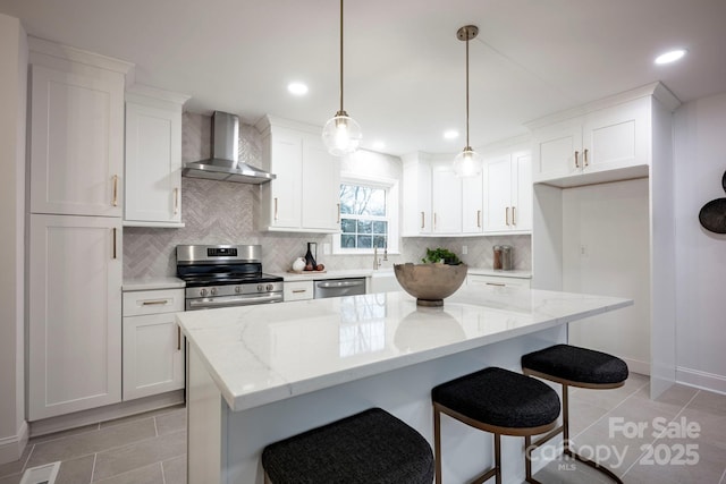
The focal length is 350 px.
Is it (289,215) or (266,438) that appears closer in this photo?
(266,438)

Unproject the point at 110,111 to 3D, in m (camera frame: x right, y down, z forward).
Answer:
(-1.78, -0.92, 2.47)

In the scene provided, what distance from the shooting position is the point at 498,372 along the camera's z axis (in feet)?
4.82

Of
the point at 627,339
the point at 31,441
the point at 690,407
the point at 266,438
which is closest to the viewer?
the point at 266,438

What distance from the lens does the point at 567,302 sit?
1755mm

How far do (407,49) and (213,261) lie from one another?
2.49 meters

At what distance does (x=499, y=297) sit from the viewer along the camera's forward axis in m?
1.93

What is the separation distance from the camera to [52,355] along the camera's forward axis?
7.41 ft

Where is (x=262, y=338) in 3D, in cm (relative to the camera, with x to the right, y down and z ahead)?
(-30, 29, 105)

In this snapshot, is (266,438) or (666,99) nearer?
(266,438)

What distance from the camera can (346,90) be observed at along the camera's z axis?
9.48 feet

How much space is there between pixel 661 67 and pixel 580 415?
2591 mm

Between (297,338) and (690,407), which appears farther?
(690,407)

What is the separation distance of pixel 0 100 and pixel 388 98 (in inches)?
100

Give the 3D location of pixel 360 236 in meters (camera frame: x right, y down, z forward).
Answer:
(-0.04, -0.07, 4.63)

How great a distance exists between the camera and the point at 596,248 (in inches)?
146

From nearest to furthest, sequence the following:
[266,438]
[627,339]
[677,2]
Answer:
[266,438] < [677,2] < [627,339]

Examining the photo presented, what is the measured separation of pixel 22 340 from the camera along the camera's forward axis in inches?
82.7

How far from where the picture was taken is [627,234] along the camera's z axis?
3.47 m

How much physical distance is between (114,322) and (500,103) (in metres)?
3.57

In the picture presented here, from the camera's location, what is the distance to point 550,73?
2617mm

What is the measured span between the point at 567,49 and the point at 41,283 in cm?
371

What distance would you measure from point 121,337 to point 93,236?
0.74m
